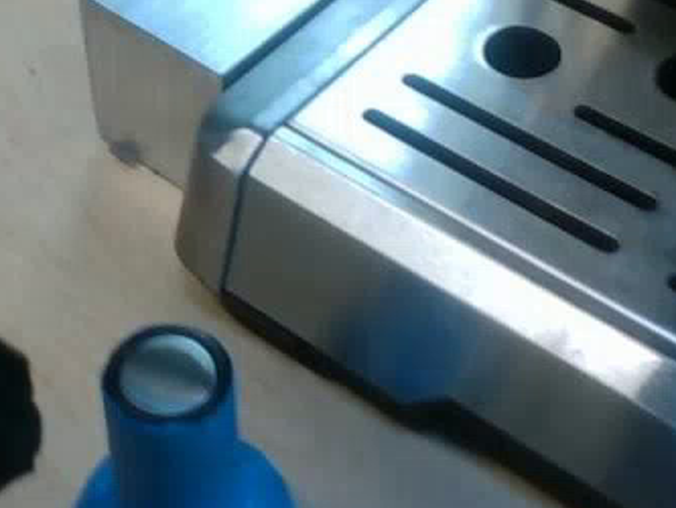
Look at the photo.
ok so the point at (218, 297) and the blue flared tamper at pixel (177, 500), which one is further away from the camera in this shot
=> The point at (218, 297)
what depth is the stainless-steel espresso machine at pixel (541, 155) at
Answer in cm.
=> Roughly 28.7 cm
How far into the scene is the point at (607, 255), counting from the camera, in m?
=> Roughly 0.265 m
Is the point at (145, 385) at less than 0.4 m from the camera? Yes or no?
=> Yes
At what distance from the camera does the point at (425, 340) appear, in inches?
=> Roughly 10.7 in
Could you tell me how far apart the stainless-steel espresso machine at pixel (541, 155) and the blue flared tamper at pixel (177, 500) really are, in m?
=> Roughly 0.115 m
